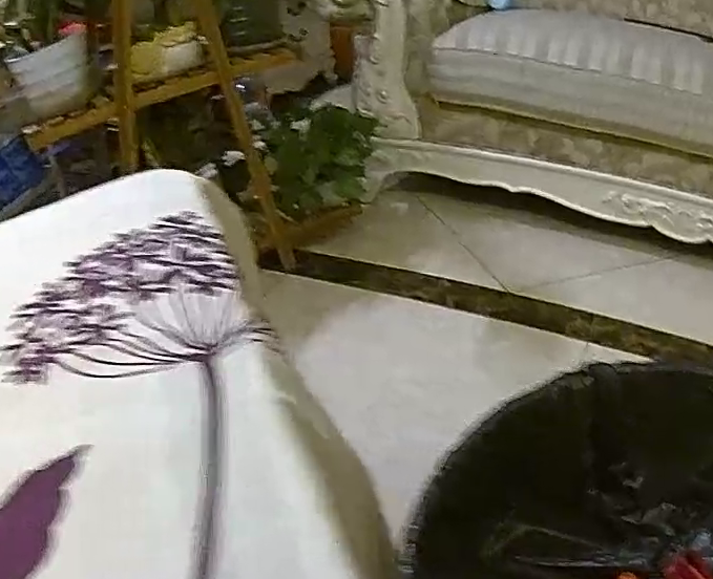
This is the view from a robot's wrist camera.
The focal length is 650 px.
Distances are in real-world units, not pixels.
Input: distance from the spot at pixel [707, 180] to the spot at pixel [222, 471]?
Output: 1.377m
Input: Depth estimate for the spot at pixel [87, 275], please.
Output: 0.288m
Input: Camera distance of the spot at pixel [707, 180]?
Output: 1.260m
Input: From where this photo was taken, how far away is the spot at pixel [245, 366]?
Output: 0.219m
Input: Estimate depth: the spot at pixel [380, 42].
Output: 1.467m
